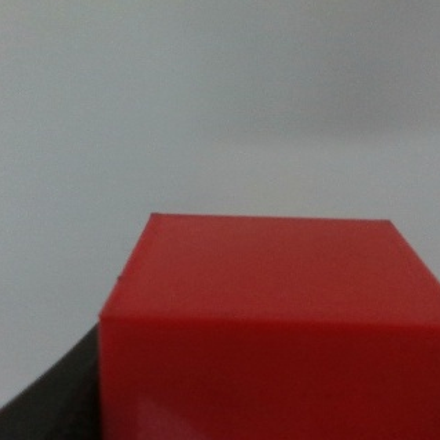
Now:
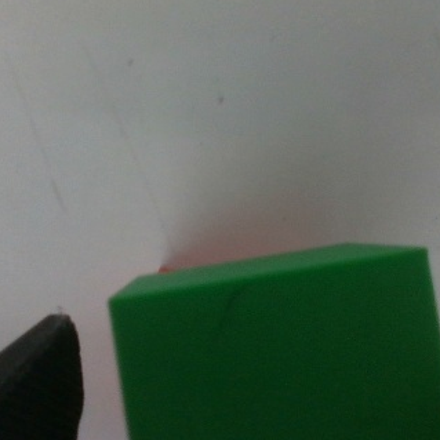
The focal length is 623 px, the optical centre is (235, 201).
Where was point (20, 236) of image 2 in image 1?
out of view
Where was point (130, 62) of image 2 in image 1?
out of view
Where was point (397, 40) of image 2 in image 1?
out of view
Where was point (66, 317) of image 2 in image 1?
on the gripper
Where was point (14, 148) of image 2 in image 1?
out of view
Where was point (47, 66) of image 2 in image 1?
out of view
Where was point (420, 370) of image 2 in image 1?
moved
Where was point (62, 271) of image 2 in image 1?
out of view
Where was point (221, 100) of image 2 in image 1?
out of view
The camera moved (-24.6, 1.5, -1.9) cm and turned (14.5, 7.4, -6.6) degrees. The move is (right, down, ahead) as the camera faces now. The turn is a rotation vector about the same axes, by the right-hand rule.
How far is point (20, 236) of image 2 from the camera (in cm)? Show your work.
Same point in image 1: out of view, so can't triangulate
Estimated depth ~ 18.8 cm
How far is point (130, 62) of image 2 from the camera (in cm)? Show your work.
Same point in image 1: out of view, so can't triangulate
Estimated depth ~ 19.3 cm
